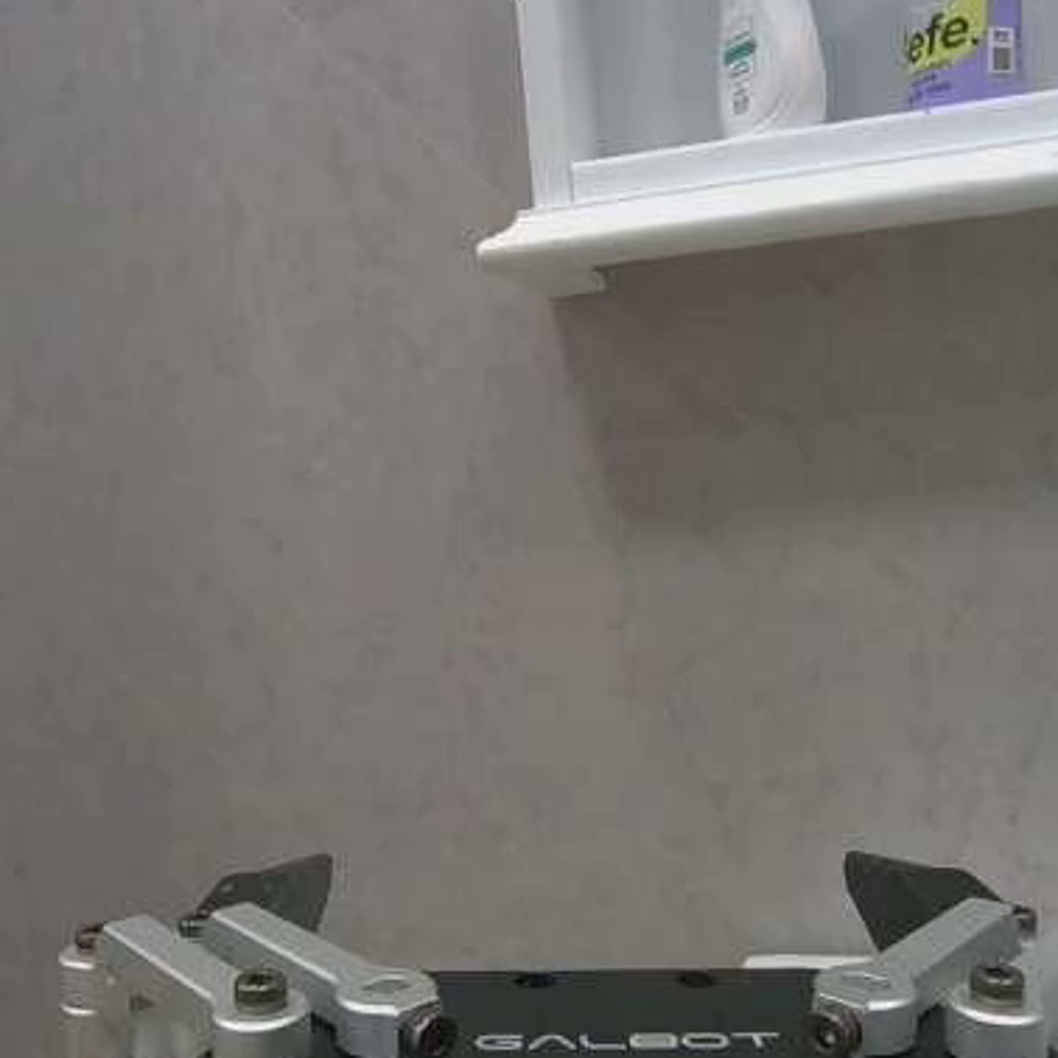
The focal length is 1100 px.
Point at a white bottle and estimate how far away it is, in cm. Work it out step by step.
Pixel: (773, 74)
Endpoints: (719, 36), (814, 34)
Span in pixels = sqrt((814 - 719)^2 + (36 - 34)^2) = 95 px
True span: about 4.0 cm
Depth = focal length * true span / span in pixels = 1100 * 4.0 / 95 = 46.3 cm
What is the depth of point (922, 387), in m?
0.545
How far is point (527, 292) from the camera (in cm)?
58.5
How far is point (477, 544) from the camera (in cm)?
61.7
